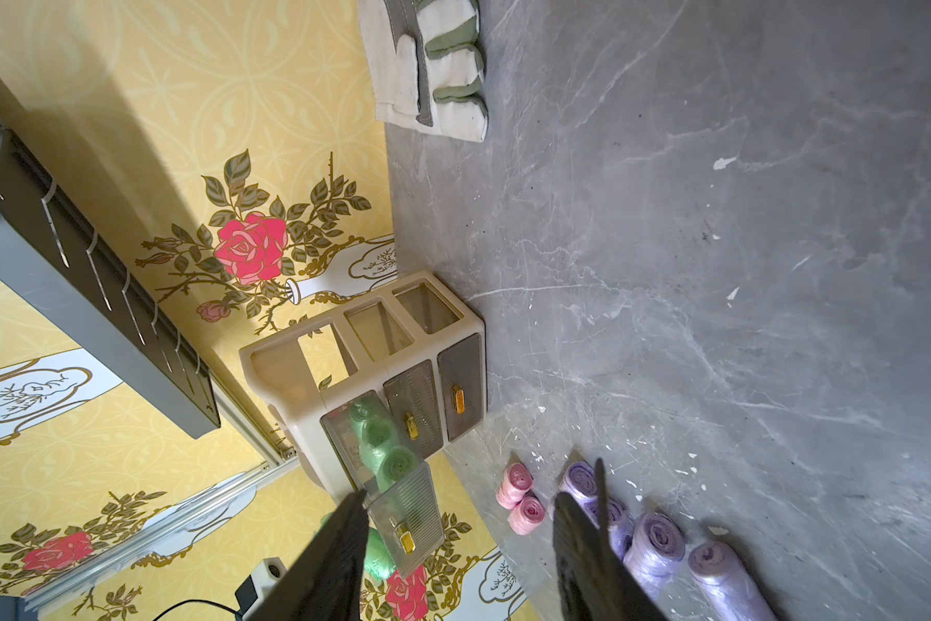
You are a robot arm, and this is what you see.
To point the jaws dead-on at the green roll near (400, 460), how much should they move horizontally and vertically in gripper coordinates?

left by 5.2 cm; down by 18.9 cm

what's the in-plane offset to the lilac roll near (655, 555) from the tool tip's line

right by 16.8 cm; down by 20.9 cm

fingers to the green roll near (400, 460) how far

approximately 27.0 cm

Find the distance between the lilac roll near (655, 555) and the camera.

approximately 28.9 cm

